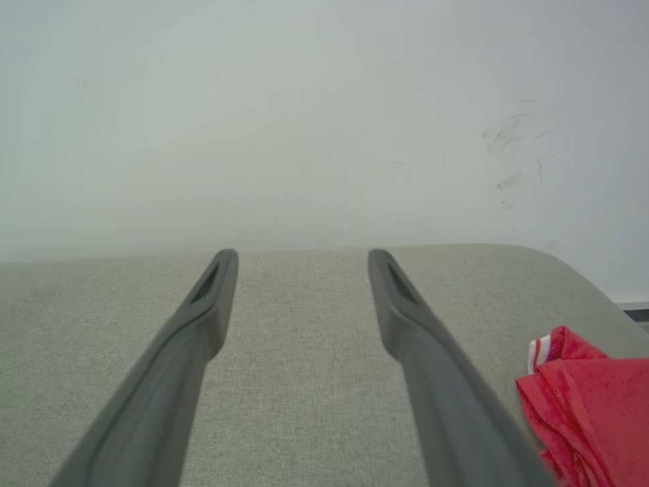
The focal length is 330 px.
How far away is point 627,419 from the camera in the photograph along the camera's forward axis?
8.56 inches

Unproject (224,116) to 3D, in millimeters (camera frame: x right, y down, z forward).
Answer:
(-176, -224, 565)

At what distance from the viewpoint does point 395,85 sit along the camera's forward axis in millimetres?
548

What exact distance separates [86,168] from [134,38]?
0.266 m

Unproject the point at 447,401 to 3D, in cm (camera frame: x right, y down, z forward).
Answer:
(2.4, 3.1, 6.7)

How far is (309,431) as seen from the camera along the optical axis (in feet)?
0.804

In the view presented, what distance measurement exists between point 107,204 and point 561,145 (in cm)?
86.7

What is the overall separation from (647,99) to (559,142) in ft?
0.476

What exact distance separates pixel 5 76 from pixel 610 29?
1.000 meters

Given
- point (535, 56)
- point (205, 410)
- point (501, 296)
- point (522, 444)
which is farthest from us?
point (535, 56)

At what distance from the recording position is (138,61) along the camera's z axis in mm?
519

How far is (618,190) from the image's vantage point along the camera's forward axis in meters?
0.643

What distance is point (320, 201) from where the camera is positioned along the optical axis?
0.648 m

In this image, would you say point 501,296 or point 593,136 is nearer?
point 501,296

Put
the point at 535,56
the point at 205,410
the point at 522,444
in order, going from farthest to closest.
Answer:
the point at 535,56 > the point at 205,410 > the point at 522,444

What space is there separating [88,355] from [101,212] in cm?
45.4

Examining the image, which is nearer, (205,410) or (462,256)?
(205,410)

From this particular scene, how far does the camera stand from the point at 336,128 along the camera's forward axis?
581 mm

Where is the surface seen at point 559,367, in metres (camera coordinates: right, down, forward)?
(0.174, 0.092, 0.255)

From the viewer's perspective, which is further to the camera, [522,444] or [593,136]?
[593,136]

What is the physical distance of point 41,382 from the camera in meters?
0.279

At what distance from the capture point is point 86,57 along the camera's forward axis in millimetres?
513

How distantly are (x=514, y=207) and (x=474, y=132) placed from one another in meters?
0.176
